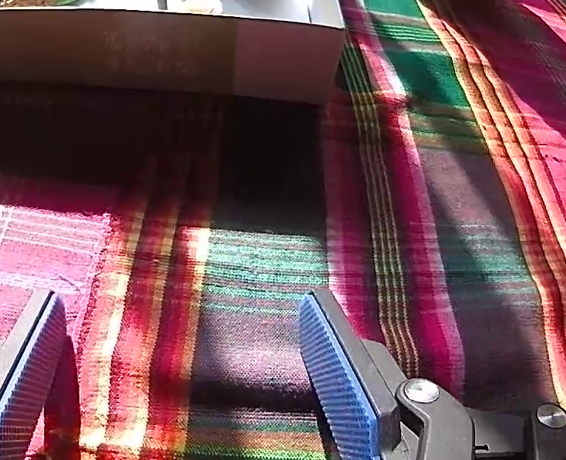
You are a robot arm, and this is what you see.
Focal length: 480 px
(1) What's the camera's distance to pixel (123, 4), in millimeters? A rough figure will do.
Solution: In camera coordinates, pixel (123, 4) has a depth of 207 millimetres.
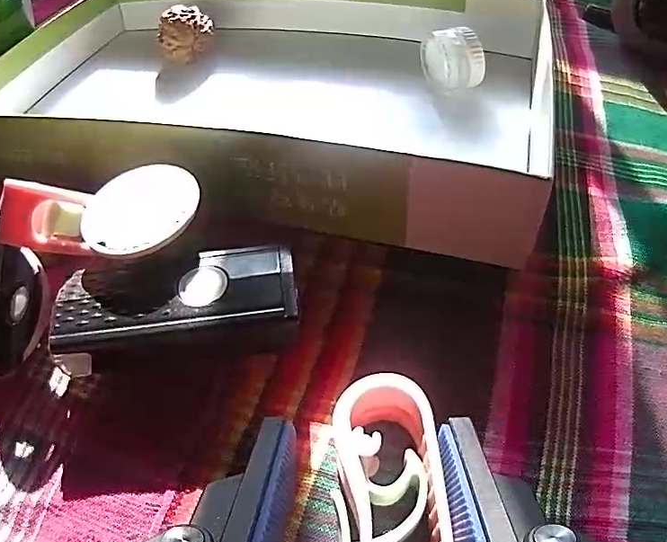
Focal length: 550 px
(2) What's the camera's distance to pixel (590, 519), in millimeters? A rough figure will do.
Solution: In camera coordinates, pixel (590, 519) has a depth of 110 millimetres.
